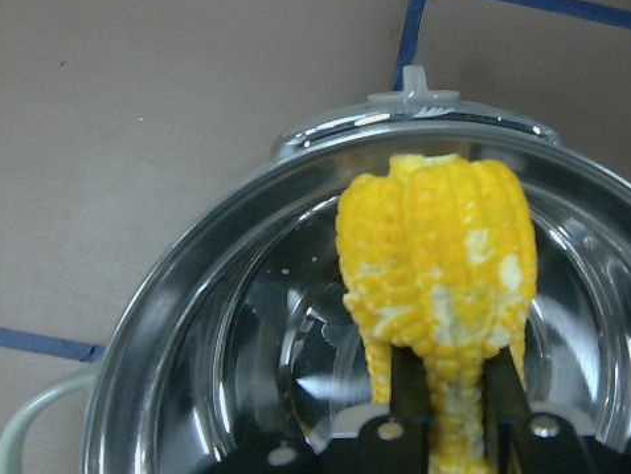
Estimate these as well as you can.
Operator: Align with the lid at [236, 344]: left or right?
Robot: left
Operator: camera to the lid at [236, 344] distance pls
[centimeters] Just the number.
Robot: 25.1
